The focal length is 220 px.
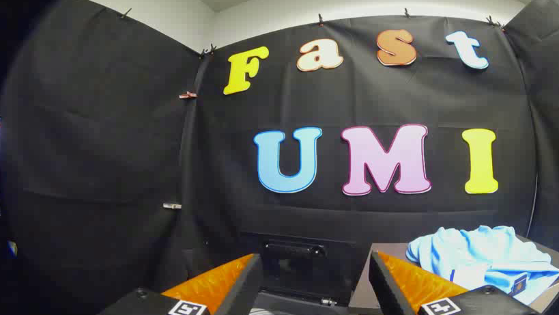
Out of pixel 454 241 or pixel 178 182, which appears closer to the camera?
pixel 454 241

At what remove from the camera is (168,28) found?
1.286 m

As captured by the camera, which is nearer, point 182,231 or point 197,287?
point 197,287

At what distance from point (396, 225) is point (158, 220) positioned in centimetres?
113.5

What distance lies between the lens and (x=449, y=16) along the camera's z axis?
2.452 ft

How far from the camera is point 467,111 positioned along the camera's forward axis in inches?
26.31

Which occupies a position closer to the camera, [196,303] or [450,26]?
[196,303]

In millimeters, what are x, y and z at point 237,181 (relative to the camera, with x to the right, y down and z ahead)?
(-210, 132, 1079)

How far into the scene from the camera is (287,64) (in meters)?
1.084

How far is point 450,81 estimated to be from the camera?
715mm

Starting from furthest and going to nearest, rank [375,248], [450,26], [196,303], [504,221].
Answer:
[450,26] > [504,221] > [375,248] > [196,303]

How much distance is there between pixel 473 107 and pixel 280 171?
3.025 ft

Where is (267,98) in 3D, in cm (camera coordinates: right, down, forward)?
(-6.9, -34.1, 109.2)

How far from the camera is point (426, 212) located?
695 millimetres

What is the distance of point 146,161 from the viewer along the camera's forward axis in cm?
102.1

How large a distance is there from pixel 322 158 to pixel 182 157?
808mm

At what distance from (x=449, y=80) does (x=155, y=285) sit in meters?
1.870

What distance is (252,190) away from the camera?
1.035 m

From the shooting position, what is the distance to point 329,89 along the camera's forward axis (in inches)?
37.65

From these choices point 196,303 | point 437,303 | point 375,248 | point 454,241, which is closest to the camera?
point 437,303

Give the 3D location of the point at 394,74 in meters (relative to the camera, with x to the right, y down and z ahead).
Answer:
(0.491, -0.432, 0.836)

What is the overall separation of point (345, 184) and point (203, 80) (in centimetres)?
115.6

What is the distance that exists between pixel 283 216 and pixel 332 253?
17.29 inches
